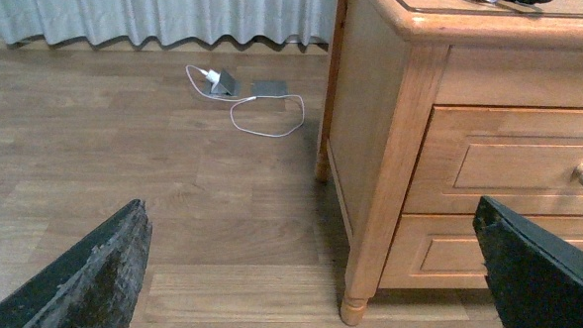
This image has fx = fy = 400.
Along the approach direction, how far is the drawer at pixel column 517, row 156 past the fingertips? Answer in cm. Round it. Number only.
29

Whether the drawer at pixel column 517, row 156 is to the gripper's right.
yes

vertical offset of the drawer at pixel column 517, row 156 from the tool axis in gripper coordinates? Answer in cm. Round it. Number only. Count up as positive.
-16

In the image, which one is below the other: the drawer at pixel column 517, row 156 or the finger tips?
the finger tips

